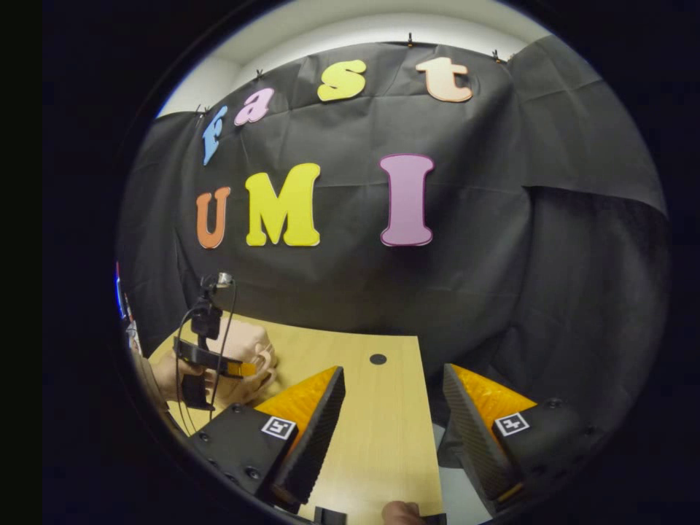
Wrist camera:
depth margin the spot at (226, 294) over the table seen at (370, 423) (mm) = 549
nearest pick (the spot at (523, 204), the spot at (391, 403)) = spot at (391, 403)
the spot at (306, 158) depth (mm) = 767
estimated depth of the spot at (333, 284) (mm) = 856
